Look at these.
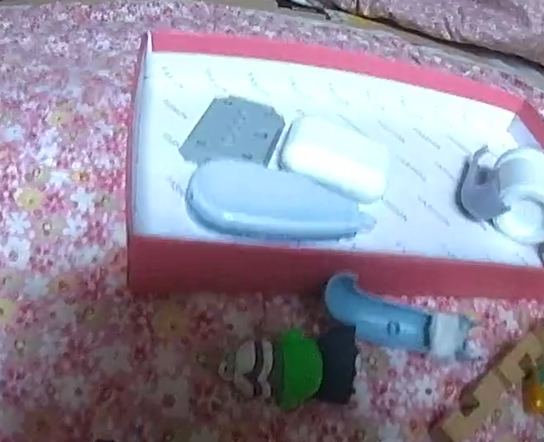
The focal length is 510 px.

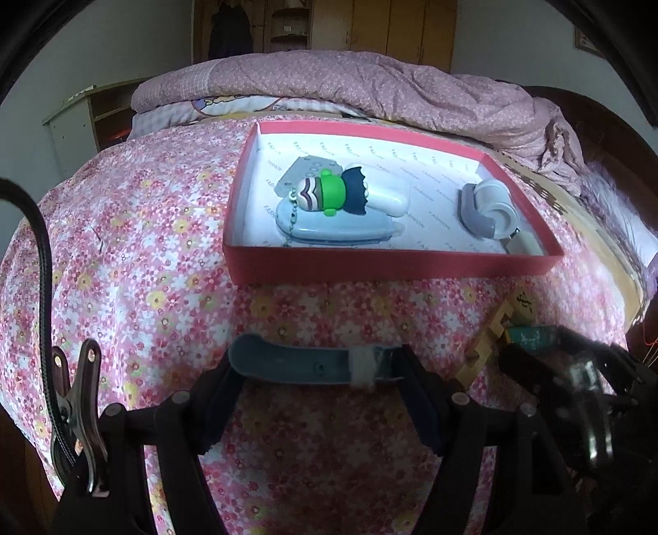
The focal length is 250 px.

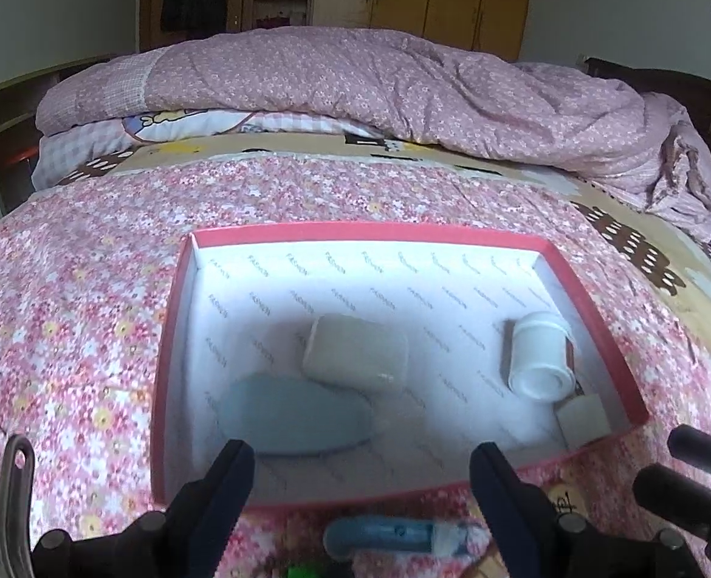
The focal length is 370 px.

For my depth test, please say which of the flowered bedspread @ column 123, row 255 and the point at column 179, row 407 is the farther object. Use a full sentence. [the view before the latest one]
Between the flowered bedspread @ column 123, row 255 and the point at column 179, row 407, the object deeper in the scene is the flowered bedspread @ column 123, row 255.
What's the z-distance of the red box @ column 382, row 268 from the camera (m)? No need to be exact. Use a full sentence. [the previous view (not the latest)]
In camera coordinates, the red box @ column 382, row 268 has a depth of 0.14 m.
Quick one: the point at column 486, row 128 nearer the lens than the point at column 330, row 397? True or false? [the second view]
False.
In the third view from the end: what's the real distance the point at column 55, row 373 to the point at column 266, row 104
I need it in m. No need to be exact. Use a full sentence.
The distance separating the point at column 55, row 373 and the point at column 266, row 104 is roughly 0.20 m.
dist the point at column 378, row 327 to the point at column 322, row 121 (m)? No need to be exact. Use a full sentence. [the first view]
The vector from the point at column 378, row 327 to the point at column 322, row 121 has a length of 0.12 m.
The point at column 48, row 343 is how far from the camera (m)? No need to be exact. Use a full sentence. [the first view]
Seen from the camera, the point at column 48, row 343 lies at a depth of 0.17 m.
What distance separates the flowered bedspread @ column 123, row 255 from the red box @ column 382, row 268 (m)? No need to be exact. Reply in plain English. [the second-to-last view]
Straight-line distance, the flowered bedspread @ column 123, row 255 to the red box @ column 382, row 268: 0.18 m.
